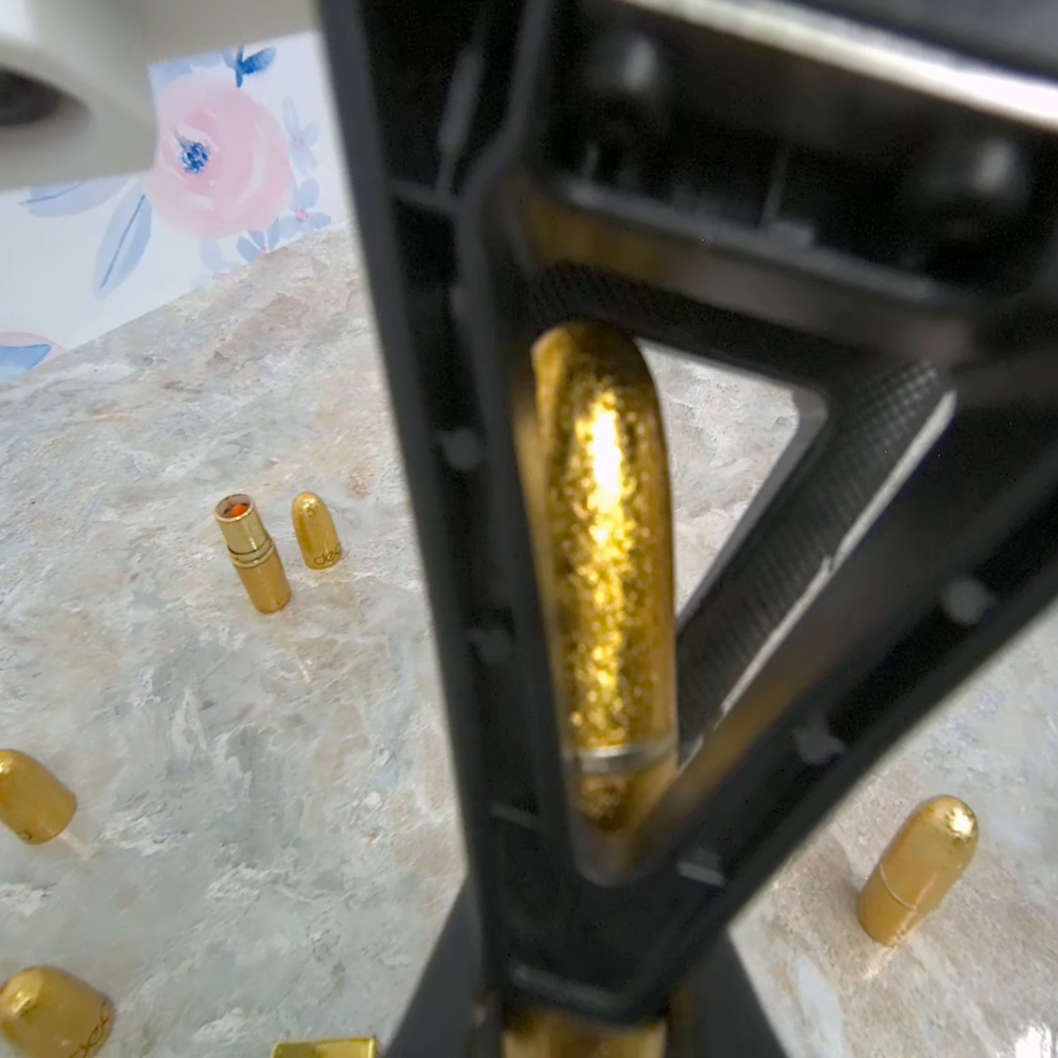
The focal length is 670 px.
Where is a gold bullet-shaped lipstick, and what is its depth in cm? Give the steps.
Pixel: (250, 546)
Opposite edges: (228, 497), (278, 608)
Apparent size = √((278 − 228)² + (608 − 497)²) = 122 px
Physical size ≈ 5.8 cm
Depth = focal length × physical size ÷ apparent size = 670 × 5.8 ÷ 122 = 31.9 cm
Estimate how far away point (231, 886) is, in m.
0.243
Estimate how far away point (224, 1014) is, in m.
0.216
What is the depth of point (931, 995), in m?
0.222
